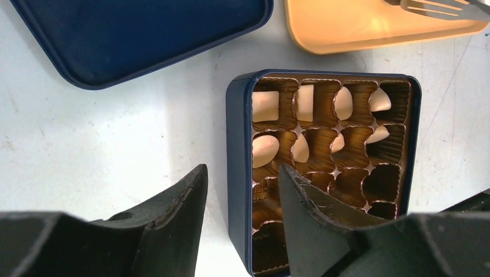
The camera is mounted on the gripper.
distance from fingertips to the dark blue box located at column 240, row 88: 77 millimetres
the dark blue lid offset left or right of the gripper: left 106 millimetres
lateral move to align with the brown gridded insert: right 121 millimetres
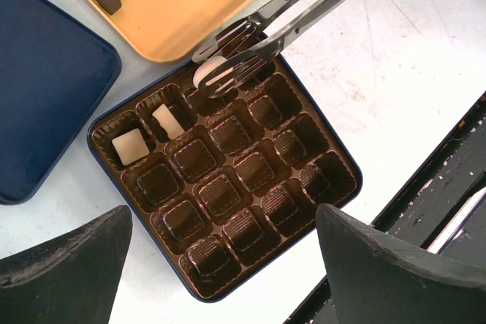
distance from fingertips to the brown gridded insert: 169 millimetres
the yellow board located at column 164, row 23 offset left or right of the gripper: left 63 millimetres
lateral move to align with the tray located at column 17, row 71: left 205 millimetres
